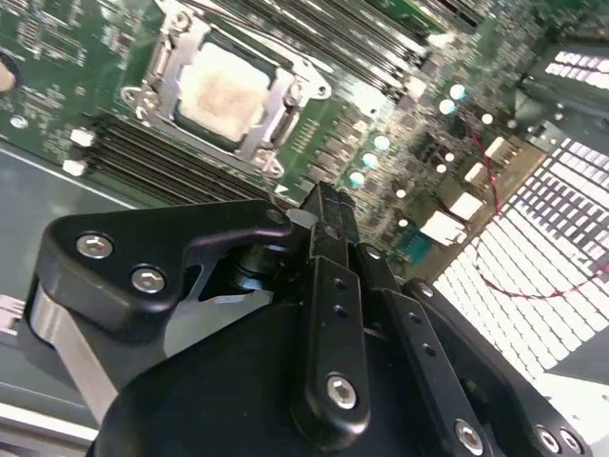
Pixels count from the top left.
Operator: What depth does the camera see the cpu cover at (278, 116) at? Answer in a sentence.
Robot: Looking through the camera, the cpu cover at (278, 116) is about 21.5 cm away.
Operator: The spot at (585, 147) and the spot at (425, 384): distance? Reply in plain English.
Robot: Straight-line distance, the spot at (585, 147) to the spot at (425, 384): 17.1 cm.
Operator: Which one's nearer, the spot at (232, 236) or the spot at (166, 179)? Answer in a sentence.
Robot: Comparing the spot at (232, 236) with the spot at (166, 179), the nearer to the camera is the spot at (232, 236).
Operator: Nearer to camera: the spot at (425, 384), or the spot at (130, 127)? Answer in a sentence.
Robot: Between the spot at (425, 384) and the spot at (130, 127), the one closer to the camera is the spot at (425, 384).
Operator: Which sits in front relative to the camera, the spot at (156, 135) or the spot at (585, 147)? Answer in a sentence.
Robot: Between the spot at (156, 135) and the spot at (585, 147), the one that comes first in depth is the spot at (585, 147).
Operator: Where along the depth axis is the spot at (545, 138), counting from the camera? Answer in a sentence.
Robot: In camera coordinates, the spot at (545, 138) has a depth of 20.2 cm.
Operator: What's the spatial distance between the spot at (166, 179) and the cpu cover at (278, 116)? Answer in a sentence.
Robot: The direct distance between the spot at (166, 179) and the cpu cover at (278, 116) works out to 8.2 cm.
